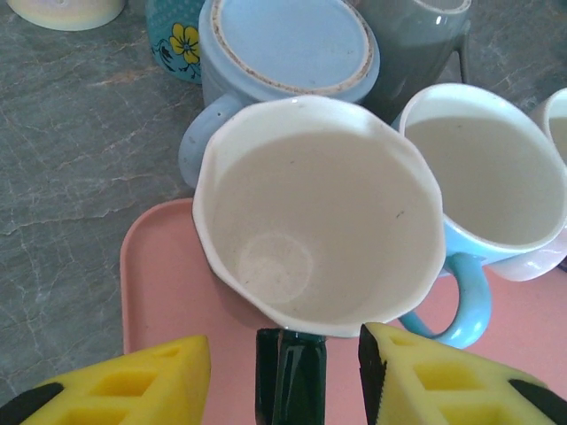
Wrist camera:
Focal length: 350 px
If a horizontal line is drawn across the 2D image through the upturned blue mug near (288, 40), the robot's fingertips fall below it.
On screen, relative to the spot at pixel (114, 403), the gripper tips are higher.
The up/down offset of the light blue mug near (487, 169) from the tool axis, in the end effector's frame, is 0.5 in up.
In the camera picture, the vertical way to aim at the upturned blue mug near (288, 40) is up.
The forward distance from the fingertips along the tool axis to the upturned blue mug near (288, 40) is 5.4 in.
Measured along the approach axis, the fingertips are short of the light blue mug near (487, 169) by 4.2 in.
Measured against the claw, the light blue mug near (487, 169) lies right.
